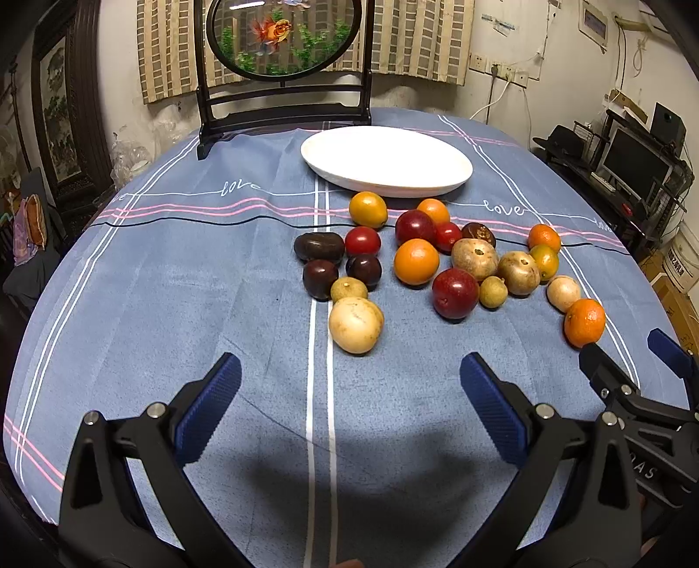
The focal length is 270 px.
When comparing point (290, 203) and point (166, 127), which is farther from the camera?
point (166, 127)

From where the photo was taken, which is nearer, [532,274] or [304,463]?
[304,463]

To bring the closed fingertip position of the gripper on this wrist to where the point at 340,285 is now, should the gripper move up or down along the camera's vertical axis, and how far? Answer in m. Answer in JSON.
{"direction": "up", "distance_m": 0.028}

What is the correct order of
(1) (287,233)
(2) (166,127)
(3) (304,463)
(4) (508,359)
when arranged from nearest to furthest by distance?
(3) (304,463) < (4) (508,359) < (1) (287,233) < (2) (166,127)

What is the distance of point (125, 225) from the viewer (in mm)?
272

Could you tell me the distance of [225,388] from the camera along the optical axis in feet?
0.299

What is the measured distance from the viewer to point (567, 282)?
0.199m

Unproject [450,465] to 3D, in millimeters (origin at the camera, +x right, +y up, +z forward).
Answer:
(61, -113, 124)

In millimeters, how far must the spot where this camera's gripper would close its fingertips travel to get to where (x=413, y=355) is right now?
71

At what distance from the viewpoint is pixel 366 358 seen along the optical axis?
0.585 feet

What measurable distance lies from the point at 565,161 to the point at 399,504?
1.340 meters

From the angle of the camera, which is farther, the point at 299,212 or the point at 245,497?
the point at 299,212

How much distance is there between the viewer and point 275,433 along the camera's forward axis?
0.450ft

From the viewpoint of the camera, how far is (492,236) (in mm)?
255

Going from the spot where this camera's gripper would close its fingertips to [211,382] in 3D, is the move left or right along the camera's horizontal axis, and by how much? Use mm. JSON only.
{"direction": "left", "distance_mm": 49}

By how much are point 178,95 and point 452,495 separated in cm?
140.4

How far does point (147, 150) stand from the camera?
3.305 ft

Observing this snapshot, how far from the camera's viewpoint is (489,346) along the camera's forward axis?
18.4 cm

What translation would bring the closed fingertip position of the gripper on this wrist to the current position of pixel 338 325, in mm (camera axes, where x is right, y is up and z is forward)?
(-7, 4, 37)

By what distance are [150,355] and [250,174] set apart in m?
0.294

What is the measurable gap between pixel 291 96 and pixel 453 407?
1.245 meters

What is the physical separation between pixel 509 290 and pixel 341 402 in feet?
0.595

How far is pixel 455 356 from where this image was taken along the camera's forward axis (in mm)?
180

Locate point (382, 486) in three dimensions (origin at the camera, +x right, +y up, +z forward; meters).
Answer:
(0.019, -0.119, 0.117)

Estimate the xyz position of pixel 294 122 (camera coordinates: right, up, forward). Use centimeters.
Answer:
(-11.5, 32.3, 48.8)

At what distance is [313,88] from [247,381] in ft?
1.735

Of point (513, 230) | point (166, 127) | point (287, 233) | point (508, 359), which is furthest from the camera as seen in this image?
point (166, 127)
